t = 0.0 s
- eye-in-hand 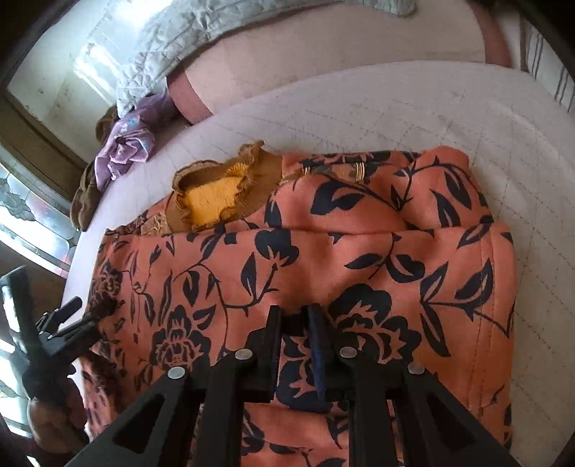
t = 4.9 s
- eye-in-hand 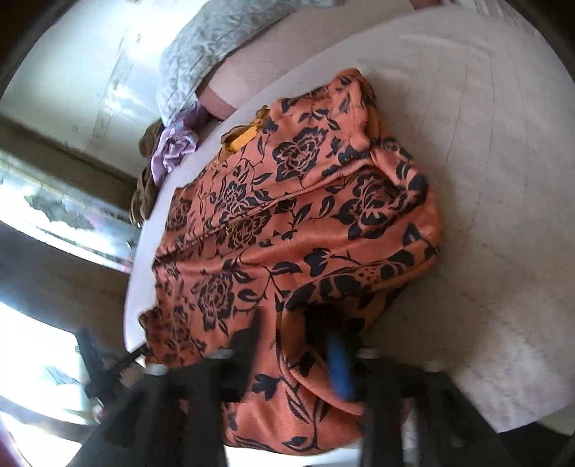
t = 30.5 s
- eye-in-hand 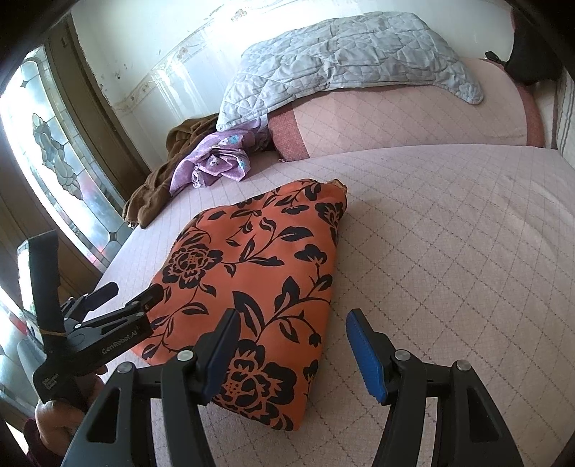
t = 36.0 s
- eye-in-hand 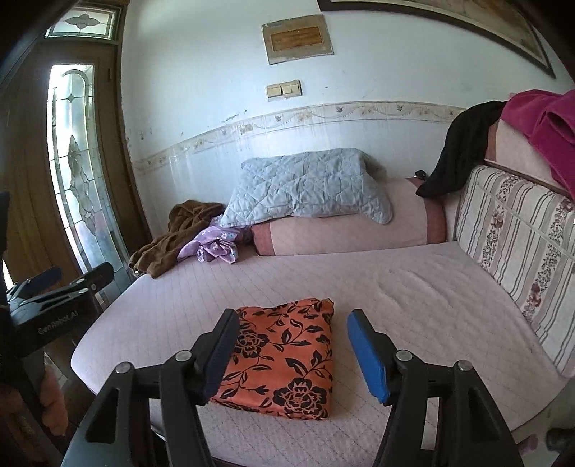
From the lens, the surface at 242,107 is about 0.92 m away.
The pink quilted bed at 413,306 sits 0.48 m from the camera.
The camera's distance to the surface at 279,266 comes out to 0.77 m.
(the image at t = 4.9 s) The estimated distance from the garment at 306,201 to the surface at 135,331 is 0.62 m.
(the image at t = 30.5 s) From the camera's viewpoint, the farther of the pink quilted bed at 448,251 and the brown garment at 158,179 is the brown garment.
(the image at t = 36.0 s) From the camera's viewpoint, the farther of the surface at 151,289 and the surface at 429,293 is the surface at 151,289.
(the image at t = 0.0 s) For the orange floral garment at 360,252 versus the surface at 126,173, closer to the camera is the orange floral garment at 360,252.
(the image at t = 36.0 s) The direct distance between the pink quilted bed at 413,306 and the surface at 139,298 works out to 0.91 m.
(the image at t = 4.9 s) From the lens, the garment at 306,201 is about 0.20 m away.
